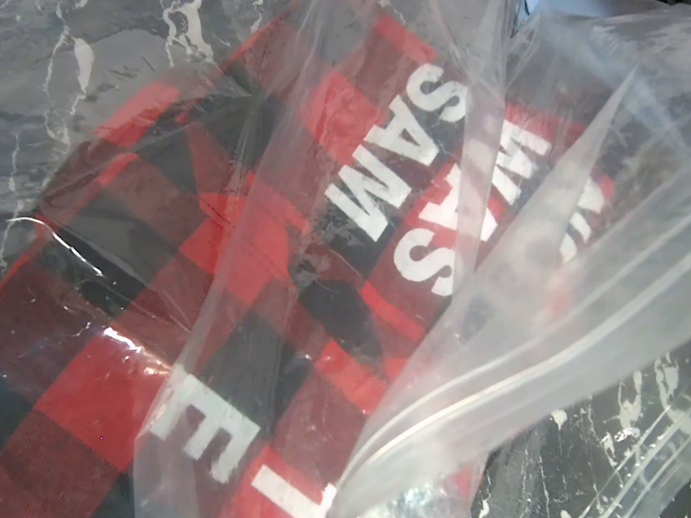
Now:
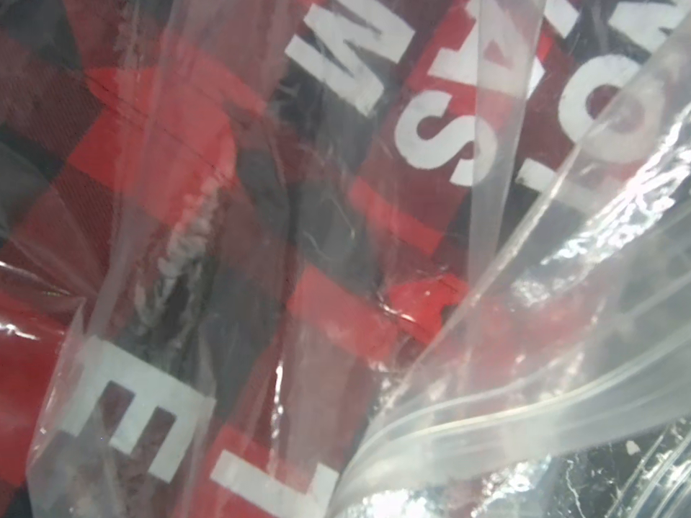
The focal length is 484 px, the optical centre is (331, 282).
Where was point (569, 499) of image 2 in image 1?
out of view
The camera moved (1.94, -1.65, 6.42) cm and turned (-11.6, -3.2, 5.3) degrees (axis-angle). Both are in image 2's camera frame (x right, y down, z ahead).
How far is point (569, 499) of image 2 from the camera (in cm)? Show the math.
Match in image 1: out of view, so can't triangulate
Estimated depth ≈ 20.6 cm
